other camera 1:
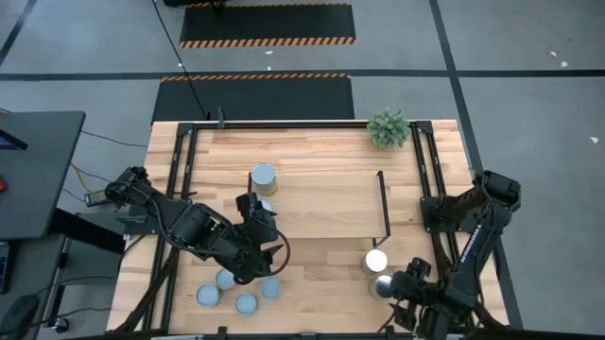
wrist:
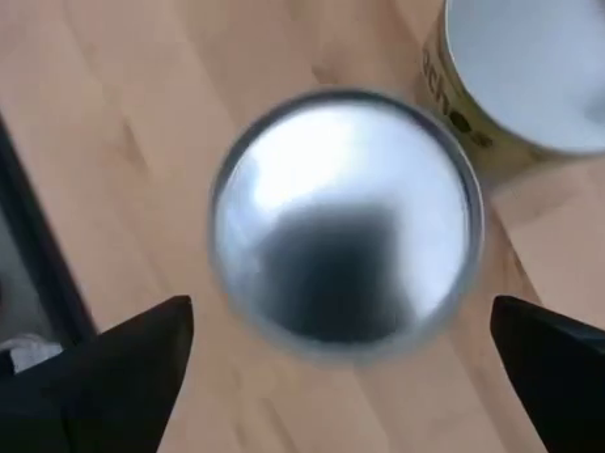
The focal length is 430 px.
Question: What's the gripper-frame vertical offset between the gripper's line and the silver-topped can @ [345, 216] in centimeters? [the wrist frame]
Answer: You need 2.6 centimeters up.

